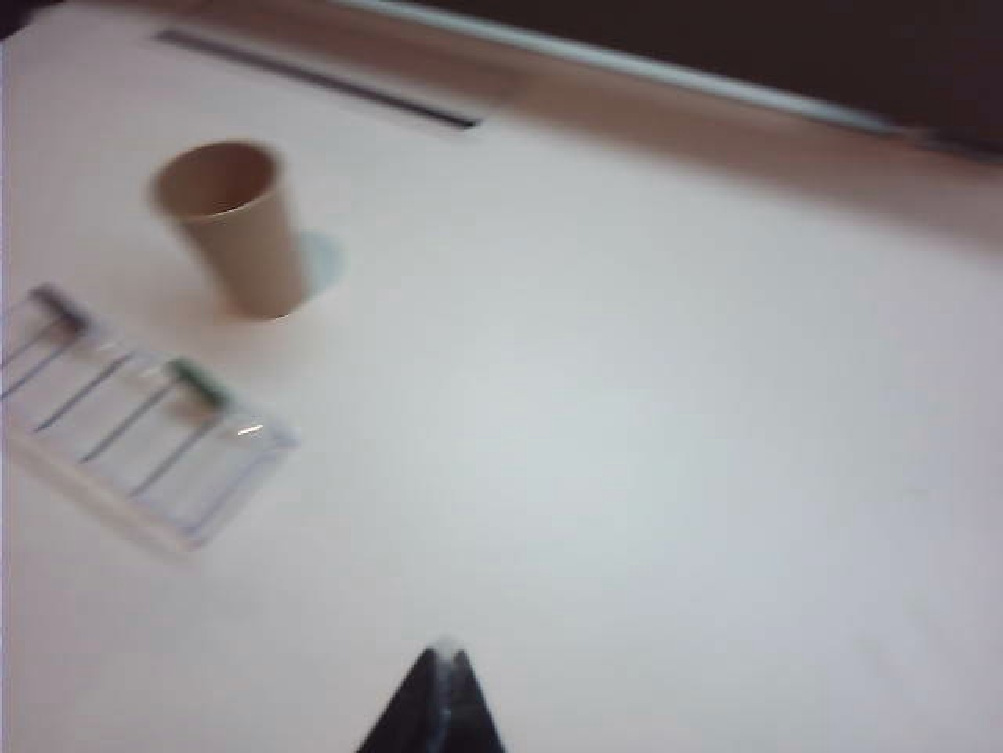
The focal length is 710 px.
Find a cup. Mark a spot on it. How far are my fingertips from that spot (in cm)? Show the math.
Where the fingertips would meet: at (443, 652), depth ≈ 9.6 cm
Cup: at (217, 192), depth ≈ 44.3 cm
Forward = object depth - fingertip depth = 44.3 - 9.6 = 34.7 cm
Right of the fingertips ≈ -17.3 cm
Down from the fingertips ≈ -15.0 cm
Straight-line distance = sqrt(forward^2 + right^2 + down^2) = sqrt(34.7^2 + (-17.3)^2 + (-15.0)^2) = 41.6 cm
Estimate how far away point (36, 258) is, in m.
0.513
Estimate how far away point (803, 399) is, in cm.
41.1
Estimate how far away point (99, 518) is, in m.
0.381
